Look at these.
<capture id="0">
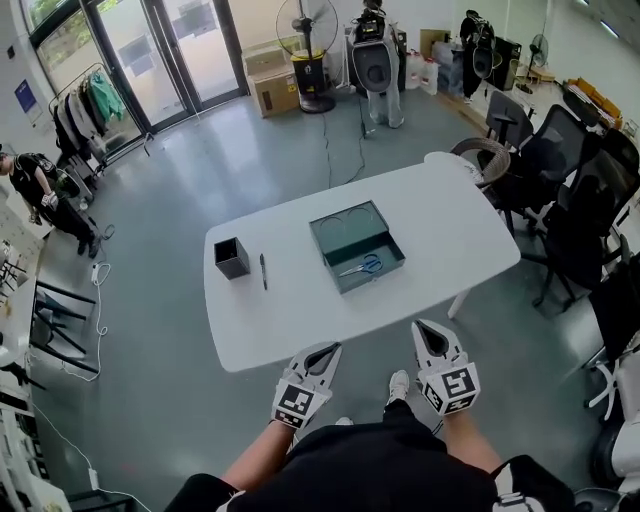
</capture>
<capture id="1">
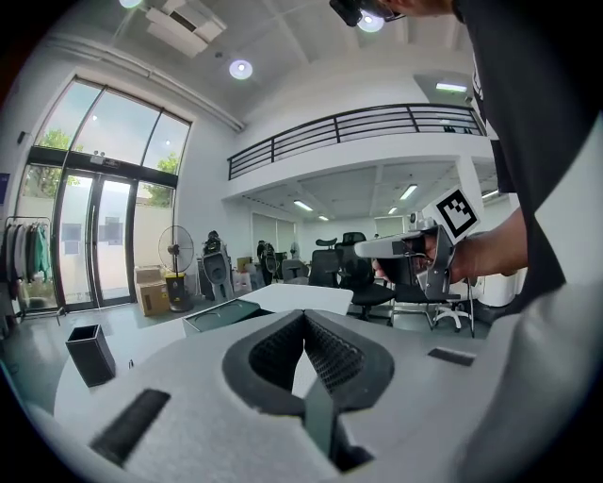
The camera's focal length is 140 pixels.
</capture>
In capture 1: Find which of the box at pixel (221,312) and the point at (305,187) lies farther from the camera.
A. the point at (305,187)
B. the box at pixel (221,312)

A. the point at (305,187)

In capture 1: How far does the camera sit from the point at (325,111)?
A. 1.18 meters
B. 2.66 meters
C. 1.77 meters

B. 2.66 meters

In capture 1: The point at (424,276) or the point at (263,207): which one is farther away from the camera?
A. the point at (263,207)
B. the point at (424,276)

A. the point at (263,207)

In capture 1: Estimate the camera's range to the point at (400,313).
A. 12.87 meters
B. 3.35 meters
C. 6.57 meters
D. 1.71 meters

D. 1.71 meters

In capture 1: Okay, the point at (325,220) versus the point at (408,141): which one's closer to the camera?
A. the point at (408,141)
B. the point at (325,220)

A. the point at (408,141)

